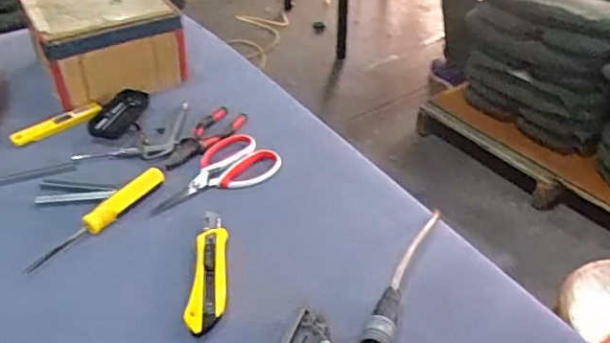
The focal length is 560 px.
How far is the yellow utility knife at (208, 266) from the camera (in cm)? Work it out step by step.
Edges: (217, 214), (197, 336)
Physical size parallel to the image plane ≈ 13.4 cm
Size in the image = √((217 - 197)² + (336 - 214)²) = 124 px
Depth = focal length × physical size / size in the image = 560 × 13.4 / 124 = 60.5 cm
